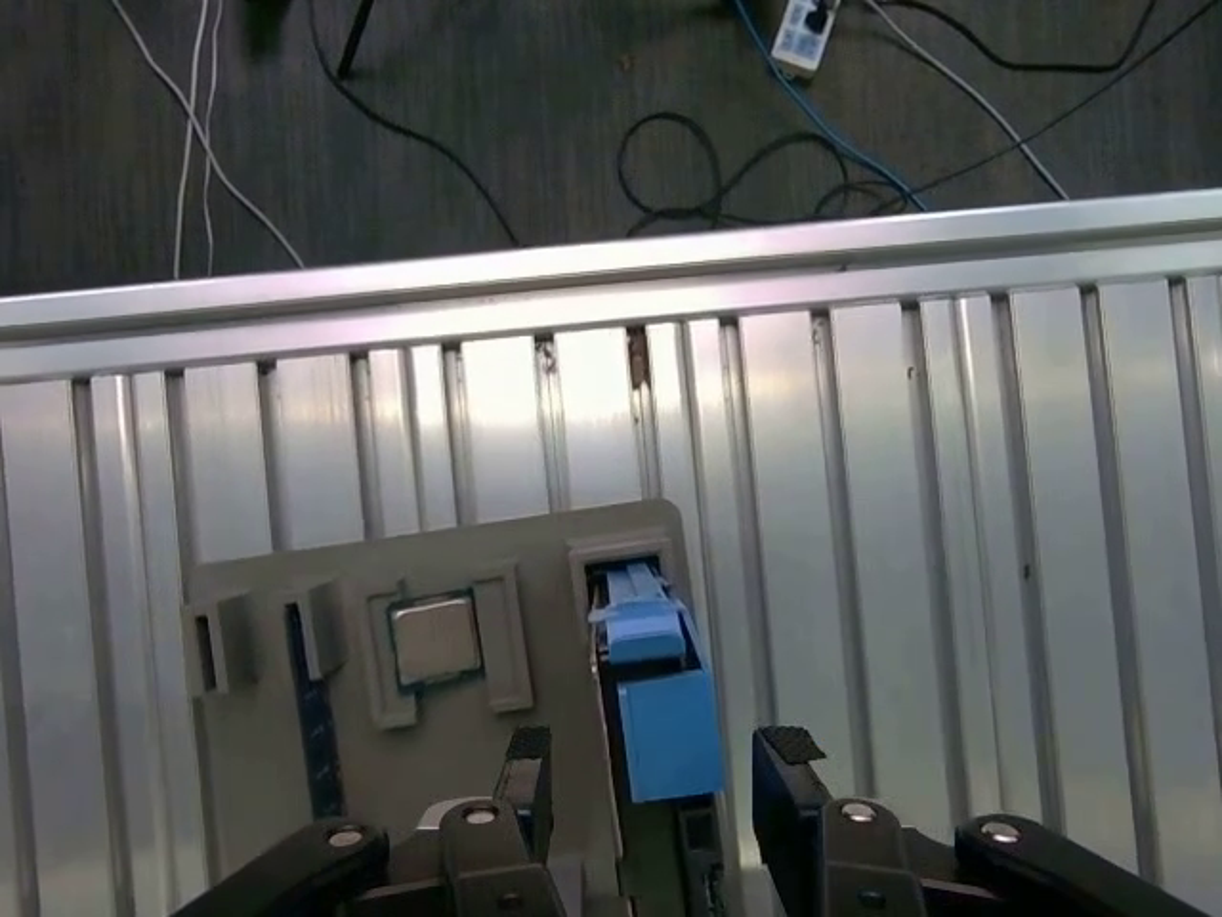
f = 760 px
1. In this photo, which edge of the small square silver chip seen at (436, 640) faces toward the disk: right or left?
[a] left
[b] right
[b]
2. If the camera moved only as far as the disk is away, would it still fall short of the small square silver chip seen at (436, 640)?
[a] no
[b] yes
[b]
3. To move the view from the disk over to the small square silver chip seen at (436, 640), should the camera pan left or right?
[a] left
[b] right
[a]
4. Switching sharp focus from the disk to the small square silver chip seen at (436, 640), should the focus distance move nearer or farther?
[a] farther
[b] nearer
[a]
